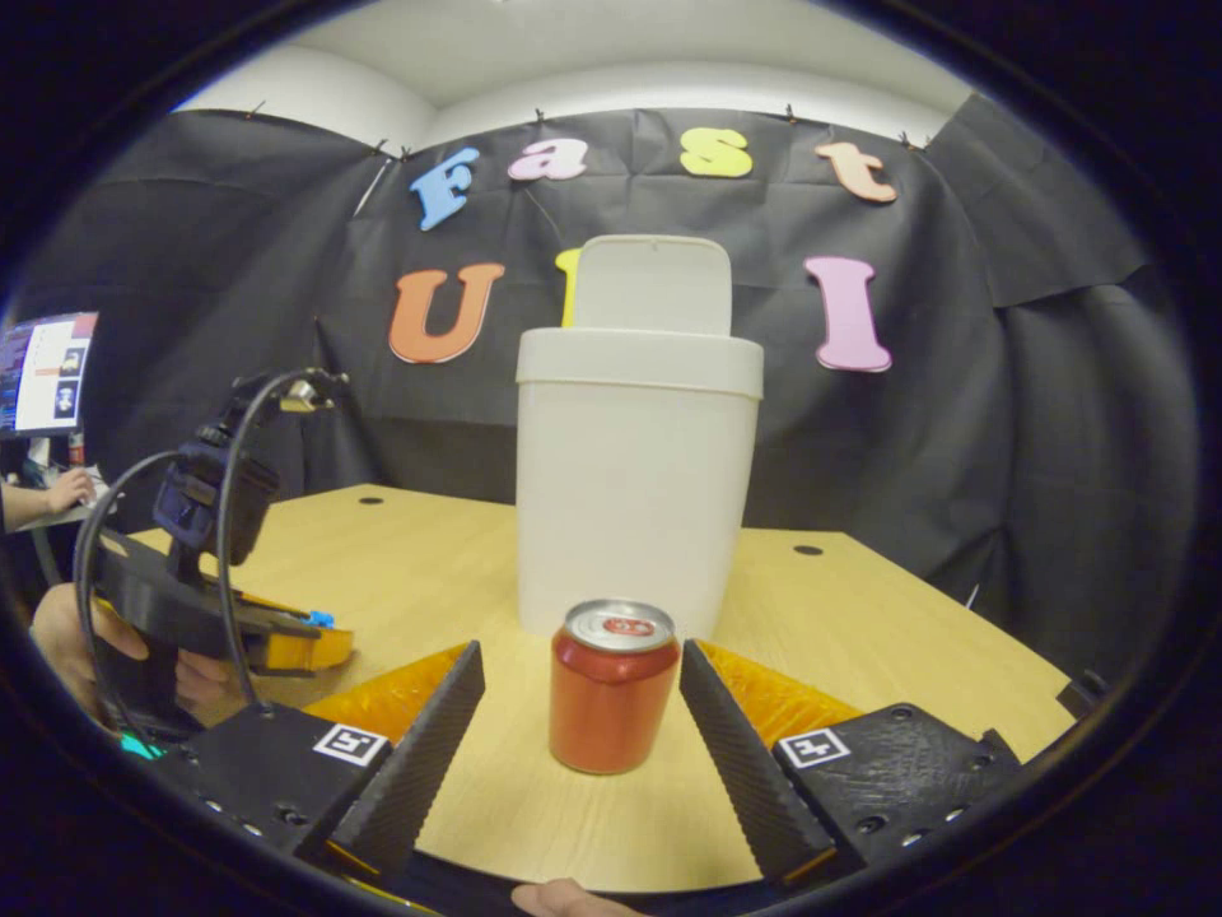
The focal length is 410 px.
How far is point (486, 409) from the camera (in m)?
0.861
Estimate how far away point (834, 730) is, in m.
0.062
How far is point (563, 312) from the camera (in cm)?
81.6
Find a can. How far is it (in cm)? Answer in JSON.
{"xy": [616, 651], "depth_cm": 15.5}
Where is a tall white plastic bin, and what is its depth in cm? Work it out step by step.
Position in the image: (639, 380)
Endpoints: (518, 432), (754, 440)
Span in pixels = √((754 − 518)² + (440 − 432)²) = 236 px
True span ≈ 17.8 cm
Distance = focal length × true span / span in pixels = 410 × 17.8 / 236 = 30.9 cm
